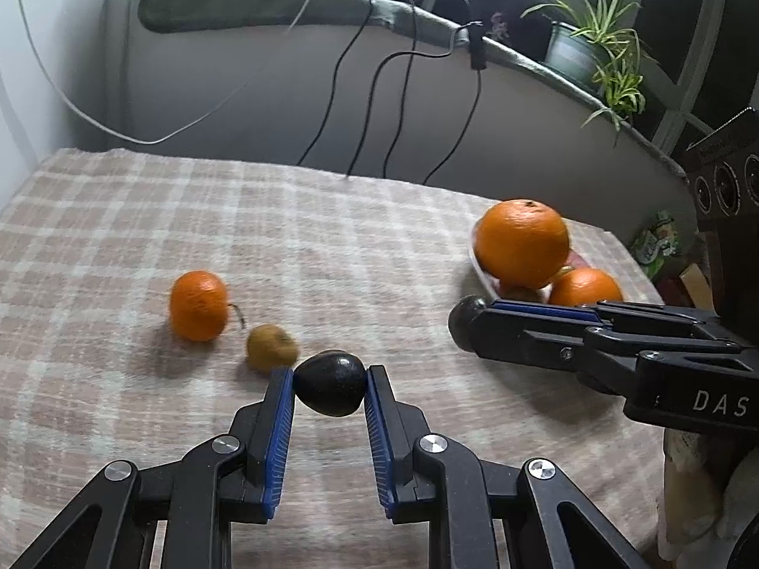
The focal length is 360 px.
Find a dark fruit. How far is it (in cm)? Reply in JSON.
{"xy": [330, 383], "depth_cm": 11.2}
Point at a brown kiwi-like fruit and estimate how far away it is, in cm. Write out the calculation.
Position in the image: (271, 347)
Edge pixels: (246, 357), (294, 339)
Apparent span = √((294 − 246)² + (357 − 339)²) = 51 px
True span ≈ 2.7 cm
Depth = focal length × true span / apparent span = 360 × 2.7 / 51 = 19.1 cm
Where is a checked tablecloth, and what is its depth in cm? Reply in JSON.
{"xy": [102, 258], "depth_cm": 21.0}
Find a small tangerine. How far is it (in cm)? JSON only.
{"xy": [198, 304], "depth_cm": 17.1}
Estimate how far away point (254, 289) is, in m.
0.226
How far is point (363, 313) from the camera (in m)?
0.232
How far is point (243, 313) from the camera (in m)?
0.210
